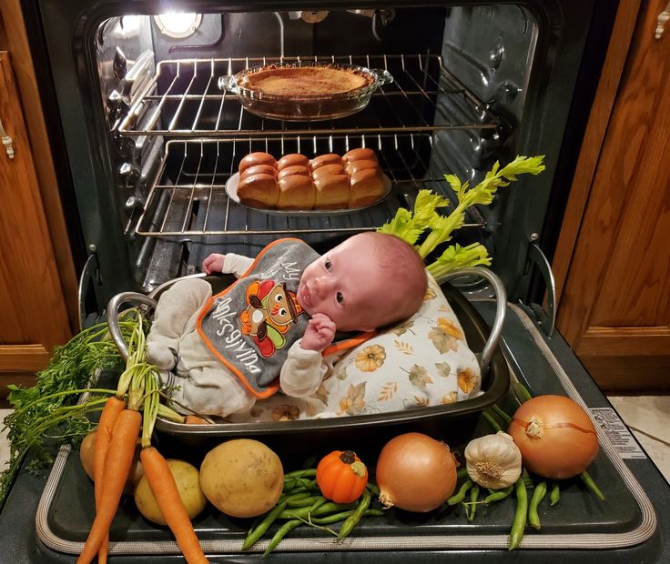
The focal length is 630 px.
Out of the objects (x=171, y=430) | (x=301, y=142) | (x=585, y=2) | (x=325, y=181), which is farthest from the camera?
(x=301, y=142)

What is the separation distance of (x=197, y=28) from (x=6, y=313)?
0.82 meters

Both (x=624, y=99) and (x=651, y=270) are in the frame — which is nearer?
(x=624, y=99)

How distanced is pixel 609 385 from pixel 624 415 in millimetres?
86

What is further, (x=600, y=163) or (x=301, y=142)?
(x=301, y=142)

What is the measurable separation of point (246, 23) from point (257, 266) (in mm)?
745

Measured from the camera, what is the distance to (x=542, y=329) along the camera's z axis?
1338 millimetres

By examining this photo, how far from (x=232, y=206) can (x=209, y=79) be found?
328 mm

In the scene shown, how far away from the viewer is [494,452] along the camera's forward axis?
0.95 meters

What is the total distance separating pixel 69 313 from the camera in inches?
56.0

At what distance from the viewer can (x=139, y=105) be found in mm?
1421

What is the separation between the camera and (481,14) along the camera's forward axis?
143cm

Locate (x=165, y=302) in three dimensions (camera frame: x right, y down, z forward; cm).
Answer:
(-29, 4, 110)

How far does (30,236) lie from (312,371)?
27.0 inches

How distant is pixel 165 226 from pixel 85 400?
0.62m

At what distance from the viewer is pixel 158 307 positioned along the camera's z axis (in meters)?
1.10

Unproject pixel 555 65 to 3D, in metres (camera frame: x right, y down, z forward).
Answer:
(0.40, -0.39, 1.15)

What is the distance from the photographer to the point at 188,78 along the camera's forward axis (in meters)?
1.67

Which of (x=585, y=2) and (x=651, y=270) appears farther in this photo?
(x=651, y=270)

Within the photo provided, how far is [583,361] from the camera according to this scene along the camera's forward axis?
1634 mm

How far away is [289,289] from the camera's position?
1.10 metres

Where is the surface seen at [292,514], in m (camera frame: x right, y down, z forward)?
(-0.06, 0.34, 0.93)

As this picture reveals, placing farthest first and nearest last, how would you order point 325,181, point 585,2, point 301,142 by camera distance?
point 301,142 → point 325,181 → point 585,2
